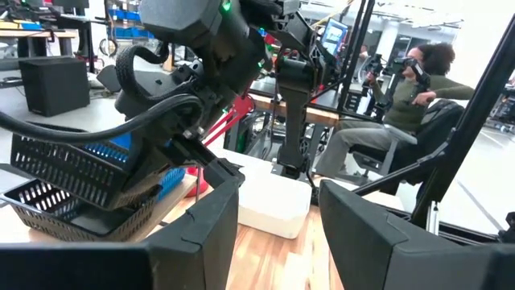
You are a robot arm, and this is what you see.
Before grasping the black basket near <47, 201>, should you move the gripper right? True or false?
False.
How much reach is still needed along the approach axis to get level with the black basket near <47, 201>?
About 0.213 meters.
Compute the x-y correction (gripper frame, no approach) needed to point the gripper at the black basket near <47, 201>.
0.305 meters to the left; 0.138 meters down.
